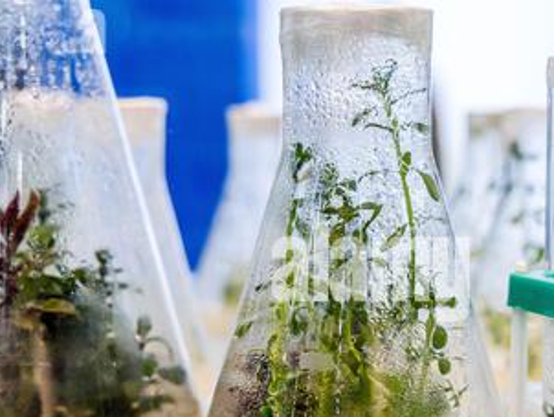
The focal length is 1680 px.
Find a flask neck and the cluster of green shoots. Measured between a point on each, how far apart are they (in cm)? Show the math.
Flask neck: at (358, 96), depth ≈ 47.8 cm
Cluster of green shoots: at (351, 322), depth ≈ 46.3 cm
Gap across the image ≈ 6.4 cm
Depth gap = 47.8 − 46.3 = 1.5 cm
Distance = √(gap across the image² + depth gap²) = √(6.4² + 1.5²) = 6.6 cm
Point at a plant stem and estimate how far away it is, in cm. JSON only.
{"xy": [408, 199], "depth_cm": 47.9}
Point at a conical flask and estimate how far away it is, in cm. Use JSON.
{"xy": [356, 307], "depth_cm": 46.5}
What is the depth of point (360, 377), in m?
0.459
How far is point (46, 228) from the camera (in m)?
0.503
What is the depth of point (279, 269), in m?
0.476
